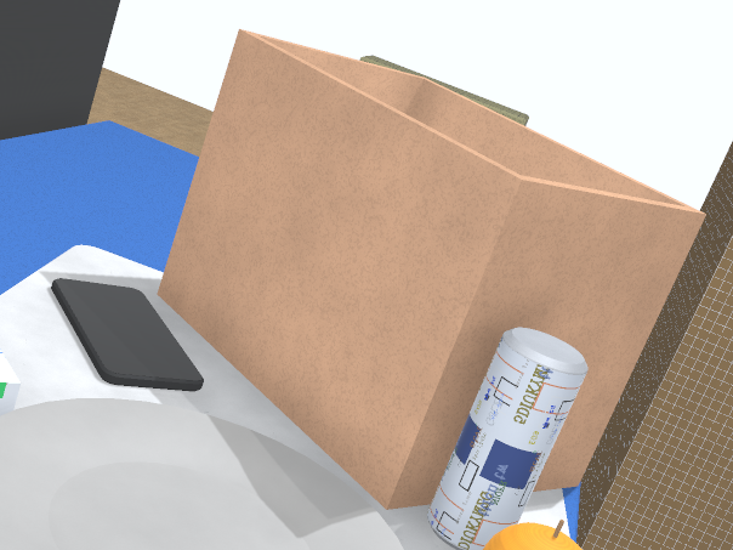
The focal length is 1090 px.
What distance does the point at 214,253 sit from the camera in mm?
815

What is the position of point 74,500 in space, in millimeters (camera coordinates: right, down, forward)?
(-150, 116, 552)

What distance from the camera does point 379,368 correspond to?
2.231ft

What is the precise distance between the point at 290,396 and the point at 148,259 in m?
0.261

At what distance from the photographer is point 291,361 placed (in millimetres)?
742

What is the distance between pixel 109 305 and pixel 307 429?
0.183m

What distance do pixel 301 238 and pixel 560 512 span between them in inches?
10.27

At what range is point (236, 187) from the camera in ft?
2.625

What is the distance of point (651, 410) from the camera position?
69.95 inches

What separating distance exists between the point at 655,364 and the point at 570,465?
3.796 feet

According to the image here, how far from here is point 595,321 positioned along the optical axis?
0.719m

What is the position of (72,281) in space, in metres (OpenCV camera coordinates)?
(-0.221, 0.004, 0.811)

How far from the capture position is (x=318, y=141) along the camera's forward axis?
2.412 ft

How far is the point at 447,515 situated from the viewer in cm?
64.9

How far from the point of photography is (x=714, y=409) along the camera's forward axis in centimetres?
175.4

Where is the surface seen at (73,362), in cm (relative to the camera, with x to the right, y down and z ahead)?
(-19.2, 5.7, 70.6)
